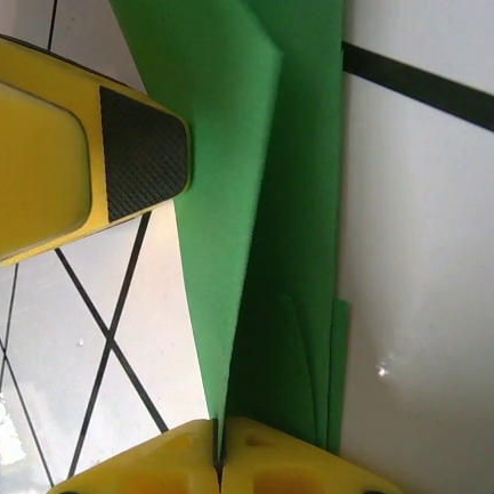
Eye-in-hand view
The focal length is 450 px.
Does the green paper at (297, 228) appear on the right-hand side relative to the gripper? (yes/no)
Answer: Yes.
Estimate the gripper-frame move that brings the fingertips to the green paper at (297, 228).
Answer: 1.3 cm right, then 4.4 cm up, then 0.9 cm forward.
